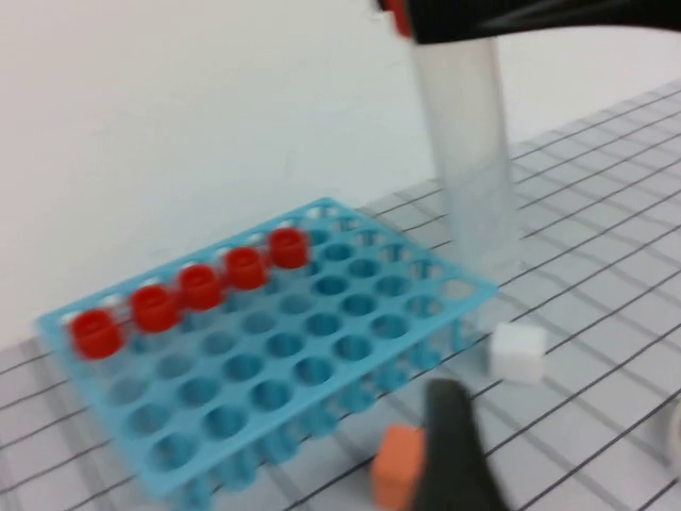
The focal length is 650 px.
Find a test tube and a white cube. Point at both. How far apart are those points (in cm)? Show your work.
Test tube: at (202, 292), depth ≈ 39.3 cm
White cube: at (518, 345), depth ≈ 44.8 cm
Gap in the image plane ≈ 21.0 cm
Depth gap = 44.8 − 39.3 = 5.5 cm
Straight-line distance = √(gap in the image plane² + depth gap²) = √(21.0² + 5.5²) = 21.7 cm
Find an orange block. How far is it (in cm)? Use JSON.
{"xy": [398, 462], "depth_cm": 36.1}
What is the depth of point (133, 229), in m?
0.552
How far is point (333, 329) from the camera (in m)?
0.457
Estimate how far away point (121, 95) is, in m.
0.496
